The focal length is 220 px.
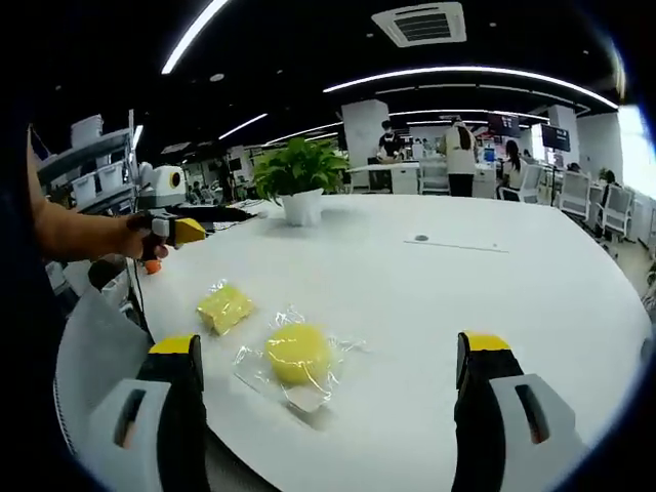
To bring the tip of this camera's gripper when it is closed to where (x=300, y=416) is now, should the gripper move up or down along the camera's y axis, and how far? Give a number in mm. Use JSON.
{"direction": "down", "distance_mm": 137}

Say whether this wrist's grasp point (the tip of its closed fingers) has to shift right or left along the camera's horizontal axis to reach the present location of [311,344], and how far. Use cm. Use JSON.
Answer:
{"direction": "left", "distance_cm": 3.3}

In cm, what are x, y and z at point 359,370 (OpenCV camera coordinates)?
(3.6, 15.9, 23.2)

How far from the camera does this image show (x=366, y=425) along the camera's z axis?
16.0 centimetres

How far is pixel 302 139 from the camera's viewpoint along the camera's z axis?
0.677 meters

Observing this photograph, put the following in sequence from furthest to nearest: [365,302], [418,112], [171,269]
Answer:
[418,112]
[171,269]
[365,302]

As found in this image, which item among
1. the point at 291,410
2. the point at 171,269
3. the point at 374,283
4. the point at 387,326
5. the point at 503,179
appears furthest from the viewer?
the point at 503,179

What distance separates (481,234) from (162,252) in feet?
2.461

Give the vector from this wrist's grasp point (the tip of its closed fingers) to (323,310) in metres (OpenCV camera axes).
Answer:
(-0.022, 0.061, 0.229)

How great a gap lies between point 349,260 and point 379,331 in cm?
23.6

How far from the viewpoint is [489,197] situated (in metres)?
2.429

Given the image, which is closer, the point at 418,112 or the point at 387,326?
the point at 387,326

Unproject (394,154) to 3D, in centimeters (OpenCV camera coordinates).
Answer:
(123.4, -168.6, 378.5)

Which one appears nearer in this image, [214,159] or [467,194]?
[467,194]

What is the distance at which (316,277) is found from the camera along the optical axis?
18.14 inches

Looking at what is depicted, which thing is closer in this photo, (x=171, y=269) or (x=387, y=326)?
(x=387, y=326)

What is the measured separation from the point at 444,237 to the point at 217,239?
2.836ft

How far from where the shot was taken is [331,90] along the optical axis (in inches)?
148.04

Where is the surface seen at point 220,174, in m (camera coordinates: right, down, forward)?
(-3.112, -1.922, 5.410)

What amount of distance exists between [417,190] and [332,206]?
2.417 metres

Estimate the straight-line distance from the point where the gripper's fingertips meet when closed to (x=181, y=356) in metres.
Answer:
0.097

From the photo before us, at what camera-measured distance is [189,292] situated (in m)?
0.458

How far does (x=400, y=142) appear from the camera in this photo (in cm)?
385.0

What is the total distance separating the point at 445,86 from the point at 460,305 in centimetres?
559.1

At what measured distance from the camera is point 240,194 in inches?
205.96

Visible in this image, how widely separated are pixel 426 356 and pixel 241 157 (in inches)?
243.89

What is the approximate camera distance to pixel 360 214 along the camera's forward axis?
84.0cm
